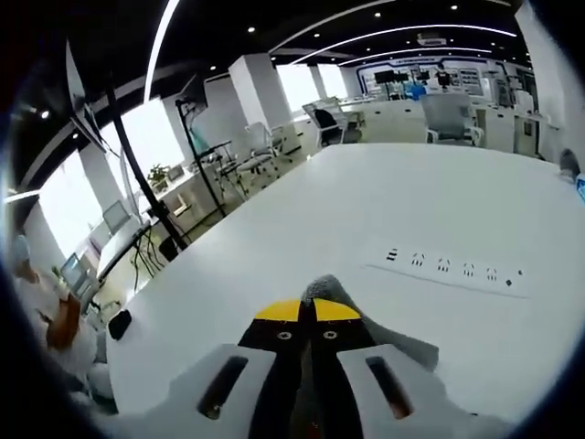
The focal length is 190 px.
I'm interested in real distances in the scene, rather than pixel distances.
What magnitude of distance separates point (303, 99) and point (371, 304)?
6.068 metres

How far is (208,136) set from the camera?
13.003 ft

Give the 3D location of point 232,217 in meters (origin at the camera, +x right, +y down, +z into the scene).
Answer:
(-0.211, 0.010, 0.562)

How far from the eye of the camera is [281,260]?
1.122ft

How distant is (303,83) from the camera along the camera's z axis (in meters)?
5.029

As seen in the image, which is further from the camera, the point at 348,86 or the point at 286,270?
the point at 348,86

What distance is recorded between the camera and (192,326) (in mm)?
252

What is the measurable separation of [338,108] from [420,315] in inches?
103.97

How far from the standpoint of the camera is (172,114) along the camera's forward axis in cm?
346.5

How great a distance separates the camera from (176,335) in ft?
0.782

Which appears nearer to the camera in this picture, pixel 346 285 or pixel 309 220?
pixel 346 285

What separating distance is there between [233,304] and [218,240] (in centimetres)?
23.5

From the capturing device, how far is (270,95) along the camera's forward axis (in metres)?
3.713

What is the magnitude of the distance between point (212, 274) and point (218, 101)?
5.001 meters

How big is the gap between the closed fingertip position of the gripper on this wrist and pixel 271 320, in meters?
0.051

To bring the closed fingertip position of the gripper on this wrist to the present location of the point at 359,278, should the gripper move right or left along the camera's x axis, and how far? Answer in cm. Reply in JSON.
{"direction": "right", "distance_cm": 7.0}

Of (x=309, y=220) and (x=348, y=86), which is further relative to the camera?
(x=348, y=86)

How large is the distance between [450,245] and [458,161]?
37.6 centimetres

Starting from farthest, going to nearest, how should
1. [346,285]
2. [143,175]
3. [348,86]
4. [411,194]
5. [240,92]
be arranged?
[348,86] → [240,92] → [143,175] → [411,194] → [346,285]

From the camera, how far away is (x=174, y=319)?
271 millimetres

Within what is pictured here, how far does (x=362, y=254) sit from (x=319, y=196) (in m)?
0.243

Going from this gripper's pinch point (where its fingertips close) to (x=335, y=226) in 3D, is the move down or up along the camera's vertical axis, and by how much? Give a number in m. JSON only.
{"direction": "up", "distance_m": 0.031}

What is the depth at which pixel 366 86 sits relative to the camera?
225.52 inches

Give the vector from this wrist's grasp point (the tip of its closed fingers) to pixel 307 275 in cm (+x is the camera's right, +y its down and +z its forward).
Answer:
(-0.3, 4.1, 16.6)

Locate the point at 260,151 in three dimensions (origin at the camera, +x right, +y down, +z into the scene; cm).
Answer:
(-67.4, -99.3, 292.9)

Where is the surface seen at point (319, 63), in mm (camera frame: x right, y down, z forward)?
(600, -5313, 5337)

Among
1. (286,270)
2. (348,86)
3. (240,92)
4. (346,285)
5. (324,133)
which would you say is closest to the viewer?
(346,285)
